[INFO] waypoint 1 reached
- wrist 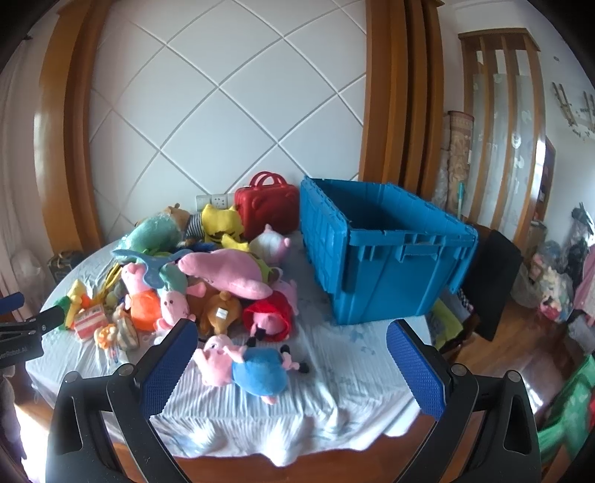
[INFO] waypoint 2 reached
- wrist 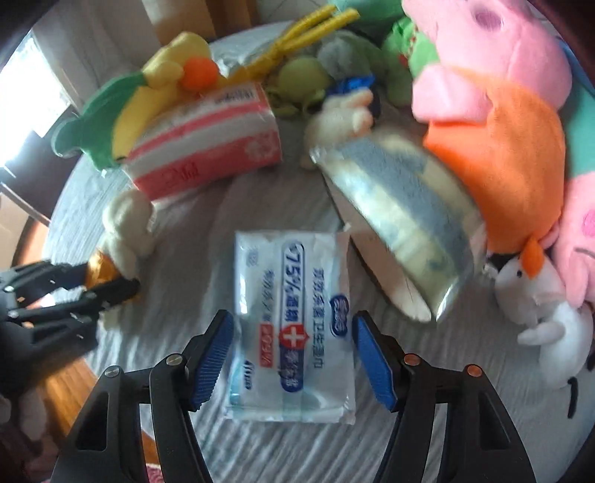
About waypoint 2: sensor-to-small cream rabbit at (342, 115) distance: 5.3 in.
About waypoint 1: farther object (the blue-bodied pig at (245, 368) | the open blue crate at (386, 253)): The open blue crate.
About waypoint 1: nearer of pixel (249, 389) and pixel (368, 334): Pixel (249, 389).
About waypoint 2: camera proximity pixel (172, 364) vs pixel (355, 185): Pixel (172, 364).
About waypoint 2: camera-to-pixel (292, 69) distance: 6.6 in.
